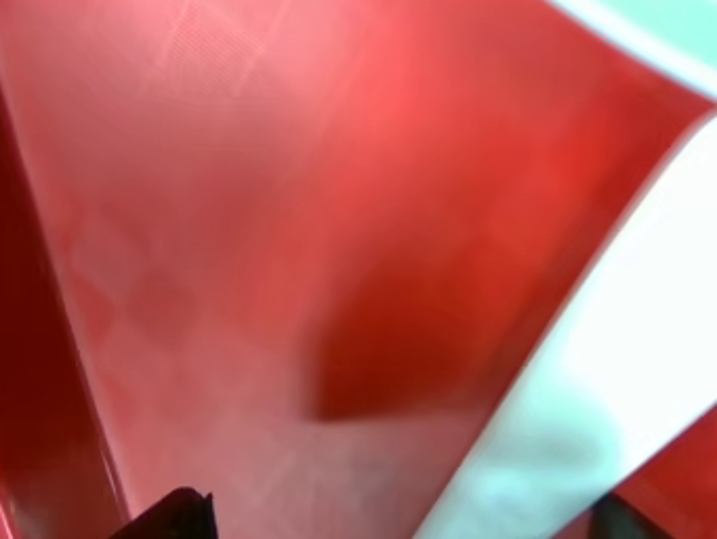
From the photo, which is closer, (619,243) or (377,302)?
(619,243)

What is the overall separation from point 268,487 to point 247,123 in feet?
0.20

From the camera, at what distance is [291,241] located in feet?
0.33

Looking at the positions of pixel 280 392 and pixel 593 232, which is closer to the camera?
pixel 593 232

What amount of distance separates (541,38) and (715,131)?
2.2cm

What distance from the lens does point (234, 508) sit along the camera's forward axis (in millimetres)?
119

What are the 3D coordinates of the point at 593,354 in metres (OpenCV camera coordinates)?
(0.029, 0.010, 0.081)

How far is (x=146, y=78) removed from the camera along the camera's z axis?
0.328 feet

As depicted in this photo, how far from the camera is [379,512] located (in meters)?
0.11

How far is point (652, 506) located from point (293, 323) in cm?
5.6

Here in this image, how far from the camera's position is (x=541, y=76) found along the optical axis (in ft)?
0.26

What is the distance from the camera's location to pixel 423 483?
0.10 meters

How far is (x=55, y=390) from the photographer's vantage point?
11.8 centimetres

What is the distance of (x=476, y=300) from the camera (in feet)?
0.30

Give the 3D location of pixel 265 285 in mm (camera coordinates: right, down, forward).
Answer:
(-14, 2, 103)

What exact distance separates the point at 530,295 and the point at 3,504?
91mm

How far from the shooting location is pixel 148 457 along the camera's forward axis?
123 millimetres

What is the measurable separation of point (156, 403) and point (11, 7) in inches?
2.60

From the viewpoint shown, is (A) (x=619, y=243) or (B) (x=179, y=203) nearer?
(A) (x=619, y=243)

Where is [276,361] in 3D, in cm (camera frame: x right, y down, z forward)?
(-1.2, 1.4, 10.6)

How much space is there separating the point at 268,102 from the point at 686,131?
53 millimetres
